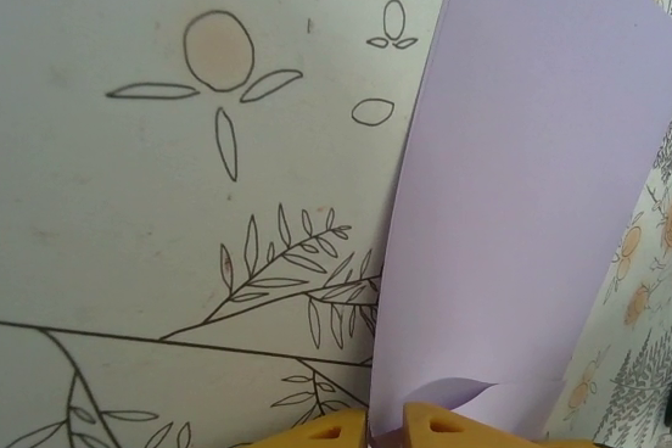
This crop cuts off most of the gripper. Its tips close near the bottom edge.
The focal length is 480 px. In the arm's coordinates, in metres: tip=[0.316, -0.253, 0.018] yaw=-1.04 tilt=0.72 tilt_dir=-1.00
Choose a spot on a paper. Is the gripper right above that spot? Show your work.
Paper: pixel (525, 164)
Spot straight below the gripper: (366, 412)
Offset right in the image ~ 0.048 m
Offset up in the image ~ 0.042 m
Image right, in the arm's axes = (cos(yaw), sin(yaw)) = (cos(-1.04), sin(-1.04)) = (0.506, -0.862)
Image up, in the arm's axes = (-sin(yaw), cos(yaw)) = (0.862, 0.506)
Move = offset right * image right + offset up * image up = 0.048 * (0.506, -0.862) + 0.042 * (0.862, 0.506) = (0.060, -0.020) m
Goal = tip + move = (0.316, -0.253) + (0.060, -0.020) = (0.376, -0.273) m
Distance to move = sqrt(0.060**2 + (-0.020)**2) = 0.063 m
Lined up (within 0.02 m)? 0.063 >= 0.02, so no
